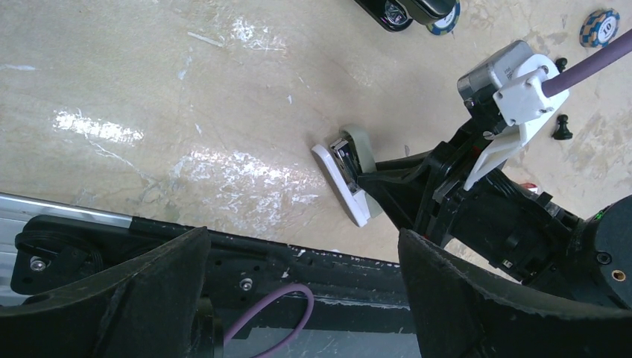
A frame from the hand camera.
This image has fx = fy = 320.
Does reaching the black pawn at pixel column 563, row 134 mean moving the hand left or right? right
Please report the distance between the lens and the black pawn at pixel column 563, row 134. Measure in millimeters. 424 millimetres
